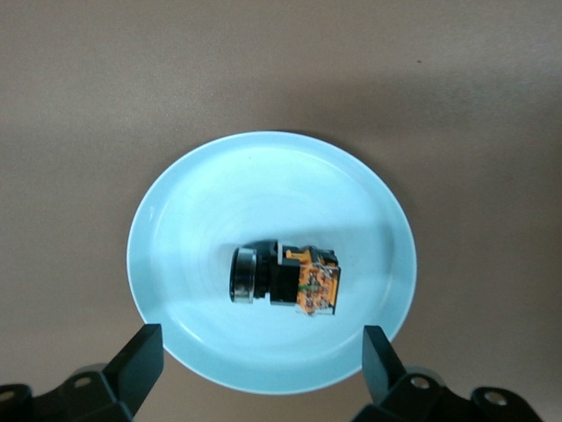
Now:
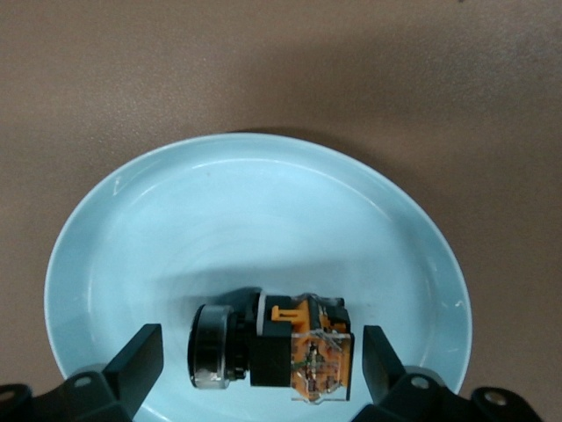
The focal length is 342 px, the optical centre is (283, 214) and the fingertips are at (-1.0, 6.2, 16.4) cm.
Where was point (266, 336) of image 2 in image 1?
[284, 265]
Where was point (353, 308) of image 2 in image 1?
[340, 257]
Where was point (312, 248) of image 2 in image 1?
[315, 213]
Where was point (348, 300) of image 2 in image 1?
[336, 251]
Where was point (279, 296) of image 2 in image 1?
[290, 246]
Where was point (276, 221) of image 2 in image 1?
[291, 193]
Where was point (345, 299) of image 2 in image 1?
[335, 251]
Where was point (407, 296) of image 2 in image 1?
[377, 252]
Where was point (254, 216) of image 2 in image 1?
[277, 189]
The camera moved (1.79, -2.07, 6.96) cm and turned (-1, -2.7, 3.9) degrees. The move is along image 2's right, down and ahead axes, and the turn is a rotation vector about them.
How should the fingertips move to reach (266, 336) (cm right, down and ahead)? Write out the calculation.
In image 1: (284, 265)
Lens distortion: small
Corrected for the turn = (284, 265) rotated by (1, 2.7, -3.9) degrees = (303, 258)
Shift in y = 258 - 336 = -78 px
Pixels from centre = 258 - 214 = 44 px
Depth = (focal length · move down - pixels from centre · move ahead) / shift = (342 · (-2.07) - 44 · 6.96) / (-78) = (-707.94 - 306.24) / (-78) = -1014.18 / (-78) = 13.0 cm
Right of the camera = (x - centre x) · depth / focal length = (266 - 283) · 13.0 / 342 = -0.6 cm
Down from the camera = (y - centre y) · depth / focal length = (336 - 214) · 13.0 / 342 = 4.6 cm
Offset = (right, down, depth) - fingertips = (-0.6, 4.6, 13.0) - (-1.0, 6.2, 16.4) = (0.4, -1.6, -3.4) cm
Between the fingers? no
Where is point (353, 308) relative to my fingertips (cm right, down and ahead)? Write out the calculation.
In image 1: (340, 257)
Lens distortion: small
Corrected for the turn = (340, 257) rotated by (1, 2.7, -3.9) degrees = (359, 247)
Shift in y = 247 - 308 = -61 px
Pixels from centre = 247 - 214 = 33 px
Depth = (focal length · move down - pixels from centre · move ahead) / shift = (342 · (-2.07) - 33 · 6.96) / (-61) = (-707.94 - 229.68) / (-61) = -937.62 / (-61) = 15.4 cm
Right of the camera = (x - centre x) · depth / focal length = (353 - 283) · 15.4 / 342 = 3.2 cm
Down from the camera = (y - centre y) · depth / focal length = (308 - 214) · 15.4 / 342 = 4.2 cm
Offset = (right, down, depth) - fingertips = (3.2, 4.2, 15.4) - (-1.0, 6.2, 16.4) = (4.2, -2.0, -1.0) cm
Between the fingers? no
